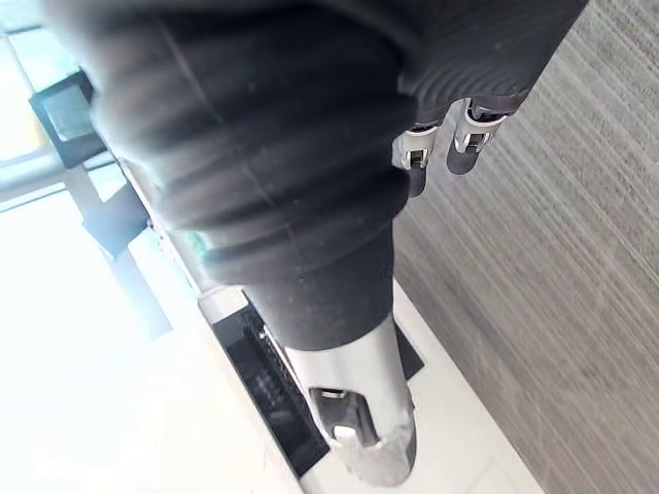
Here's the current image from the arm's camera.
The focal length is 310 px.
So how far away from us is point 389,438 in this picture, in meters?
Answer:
0.079 meters
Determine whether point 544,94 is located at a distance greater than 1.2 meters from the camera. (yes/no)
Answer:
no
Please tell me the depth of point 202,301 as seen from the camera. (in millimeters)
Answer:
1198 millimeters
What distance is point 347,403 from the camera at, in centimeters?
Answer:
7.3 centimeters
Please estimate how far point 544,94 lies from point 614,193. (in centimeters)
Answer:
22.7 centimeters
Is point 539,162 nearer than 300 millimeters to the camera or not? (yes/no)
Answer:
no
